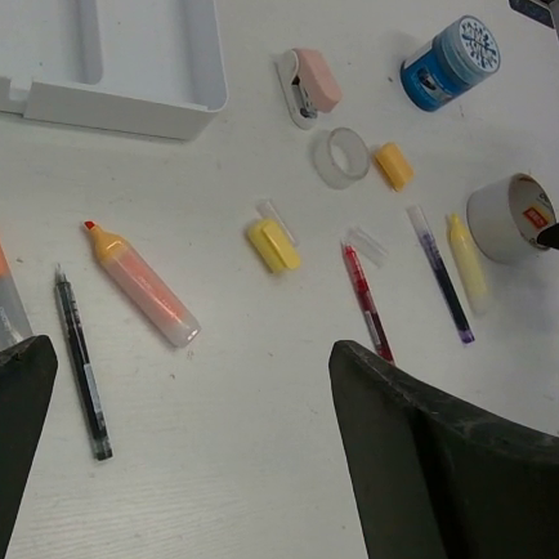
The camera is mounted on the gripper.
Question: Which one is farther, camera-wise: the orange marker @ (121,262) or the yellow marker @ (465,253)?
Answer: the yellow marker

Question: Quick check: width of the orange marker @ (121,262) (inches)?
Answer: 0.9 inches

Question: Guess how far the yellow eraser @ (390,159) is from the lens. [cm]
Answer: 46.8 centimeters

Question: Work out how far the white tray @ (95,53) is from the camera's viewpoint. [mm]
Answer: 346 millimeters

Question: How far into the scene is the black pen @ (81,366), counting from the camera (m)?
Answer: 0.304 meters

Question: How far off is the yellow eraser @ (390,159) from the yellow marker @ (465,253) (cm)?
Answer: 12.4 centimeters

